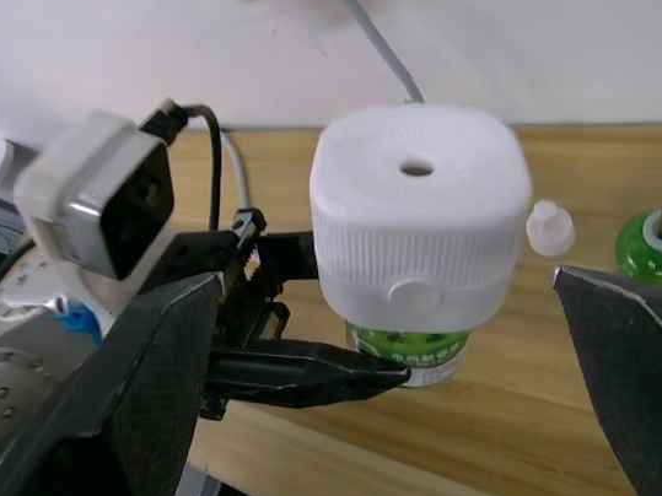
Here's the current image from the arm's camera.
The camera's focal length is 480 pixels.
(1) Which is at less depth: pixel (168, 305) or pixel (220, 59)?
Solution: pixel (168, 305)
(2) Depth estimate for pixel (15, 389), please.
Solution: ~7.7 inches
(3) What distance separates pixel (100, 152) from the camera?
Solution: ~6.0 inches
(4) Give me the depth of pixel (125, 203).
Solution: ~6.1 inches
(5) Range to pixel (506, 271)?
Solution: ~4.1 inches
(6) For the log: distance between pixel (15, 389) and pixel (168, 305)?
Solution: ~6.2 inches
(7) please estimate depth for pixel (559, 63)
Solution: ~11.3 inches
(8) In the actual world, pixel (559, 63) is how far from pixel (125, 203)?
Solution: ~10.4 inches
